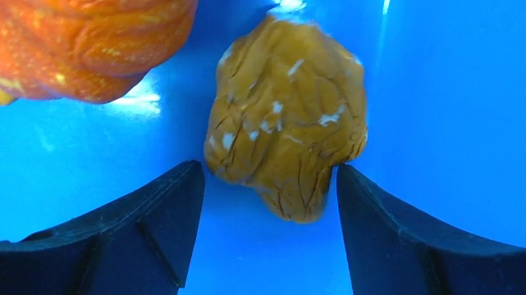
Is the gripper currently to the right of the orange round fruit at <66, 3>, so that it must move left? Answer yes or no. yes
